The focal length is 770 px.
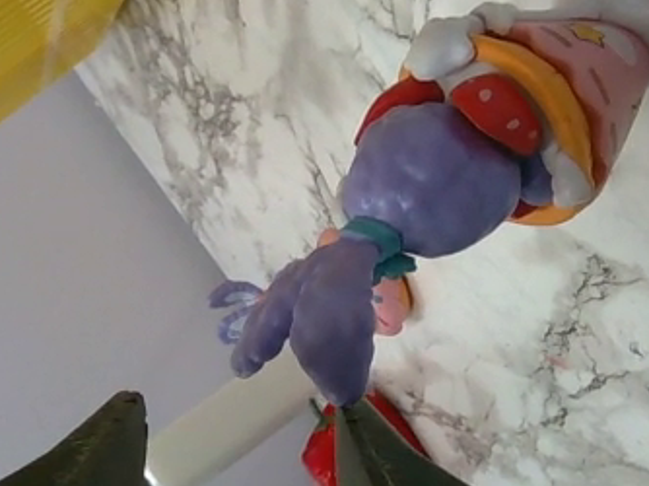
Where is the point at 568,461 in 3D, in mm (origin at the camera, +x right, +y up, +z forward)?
(105, -95, 330)

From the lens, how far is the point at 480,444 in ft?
1.350

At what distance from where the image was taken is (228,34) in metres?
0.378

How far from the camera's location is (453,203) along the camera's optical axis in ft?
0.461

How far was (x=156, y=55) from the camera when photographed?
50.7cm

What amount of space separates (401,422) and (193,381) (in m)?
0.309

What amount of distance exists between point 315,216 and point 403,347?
0.288ft

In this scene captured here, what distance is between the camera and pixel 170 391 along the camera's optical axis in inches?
29.58

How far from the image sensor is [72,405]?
732 mm

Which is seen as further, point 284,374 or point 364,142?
point 284,374

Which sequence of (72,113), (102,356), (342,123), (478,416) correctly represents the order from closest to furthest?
(342,123)
(478,416)
(102,356)
(72,113)

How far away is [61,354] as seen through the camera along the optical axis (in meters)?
0.745

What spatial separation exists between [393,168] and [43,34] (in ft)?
0.905

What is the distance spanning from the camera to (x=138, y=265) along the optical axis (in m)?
0.786

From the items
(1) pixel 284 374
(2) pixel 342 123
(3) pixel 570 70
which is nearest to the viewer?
(3) pixel 570 70

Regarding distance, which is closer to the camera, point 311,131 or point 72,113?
point 311,131

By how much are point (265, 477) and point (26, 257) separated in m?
0.332

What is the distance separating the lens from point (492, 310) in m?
0.309

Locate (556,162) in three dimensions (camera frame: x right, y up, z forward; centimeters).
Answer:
(4.1, 1.4, 14.1)

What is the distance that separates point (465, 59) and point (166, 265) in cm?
67.7

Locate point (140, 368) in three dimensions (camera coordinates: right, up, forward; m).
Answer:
(-0.186, -0.127, 0.754)

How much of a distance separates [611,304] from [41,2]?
236 mm
